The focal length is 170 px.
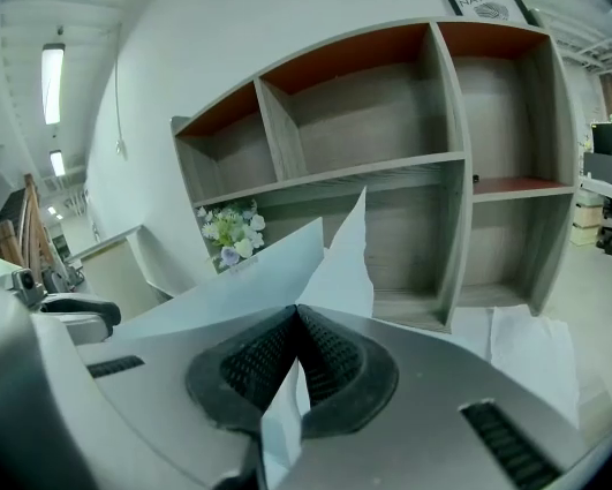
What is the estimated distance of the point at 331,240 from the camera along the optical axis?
1.542ft

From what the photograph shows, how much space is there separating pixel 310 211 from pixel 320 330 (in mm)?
384

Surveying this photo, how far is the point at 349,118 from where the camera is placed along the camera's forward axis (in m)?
0.311

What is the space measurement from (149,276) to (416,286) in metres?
2.185

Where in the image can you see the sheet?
[353, 255]

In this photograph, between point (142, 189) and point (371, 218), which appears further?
point (142, 189)

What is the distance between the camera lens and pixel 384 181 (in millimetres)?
342

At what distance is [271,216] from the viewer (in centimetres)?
50.1

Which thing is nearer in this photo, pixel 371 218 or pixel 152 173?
pixel 371 218

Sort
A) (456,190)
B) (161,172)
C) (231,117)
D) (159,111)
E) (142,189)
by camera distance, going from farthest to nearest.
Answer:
(142,189), (161,172), (159,111), (231,117), (456,190)

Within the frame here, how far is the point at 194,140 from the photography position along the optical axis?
0.404 m

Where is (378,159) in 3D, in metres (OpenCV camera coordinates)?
(0.160, -0.182, 0.334)

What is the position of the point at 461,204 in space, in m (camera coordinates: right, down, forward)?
(0.250, -0.057, 0.220)

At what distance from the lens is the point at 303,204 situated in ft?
1.468

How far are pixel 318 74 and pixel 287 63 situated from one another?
86 millimetres

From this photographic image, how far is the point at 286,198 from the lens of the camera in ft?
1.478

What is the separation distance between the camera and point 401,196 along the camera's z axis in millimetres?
350

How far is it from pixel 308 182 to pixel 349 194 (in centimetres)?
13.8
